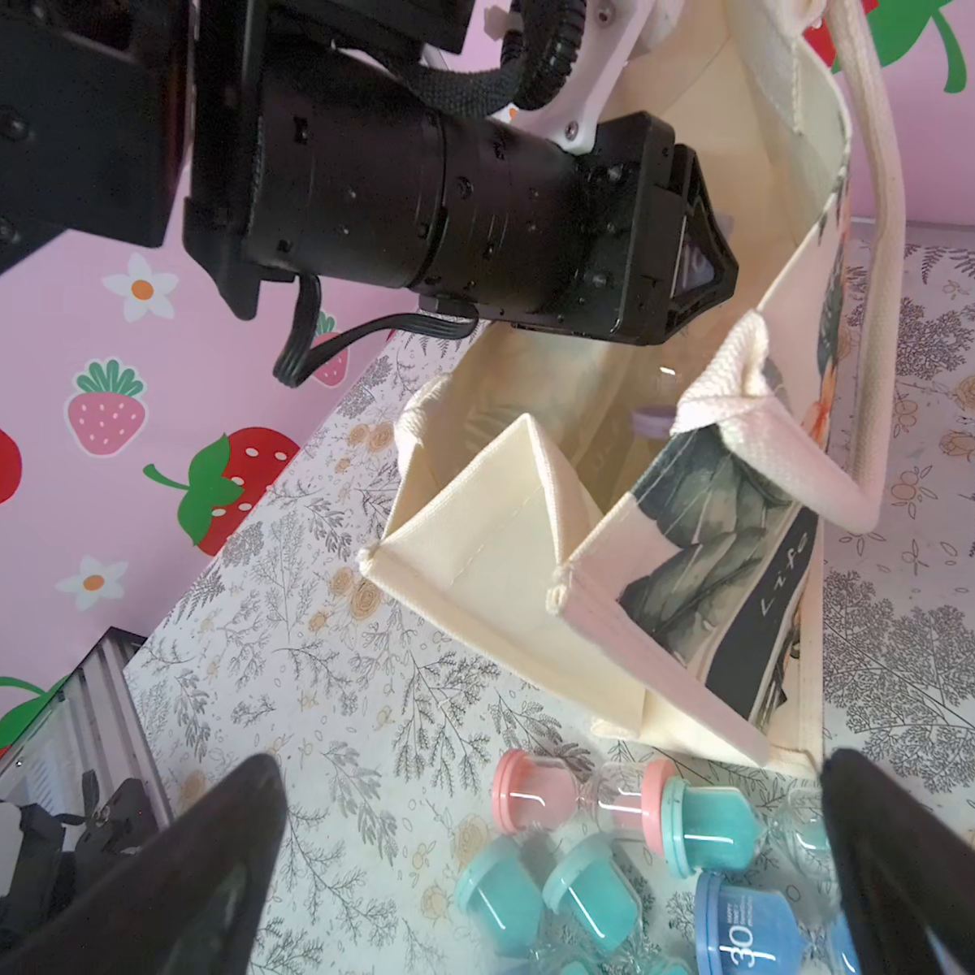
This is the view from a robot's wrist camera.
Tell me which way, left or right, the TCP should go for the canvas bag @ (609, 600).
right
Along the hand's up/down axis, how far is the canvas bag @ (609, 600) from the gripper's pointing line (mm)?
3 up
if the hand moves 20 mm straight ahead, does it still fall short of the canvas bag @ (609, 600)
yes
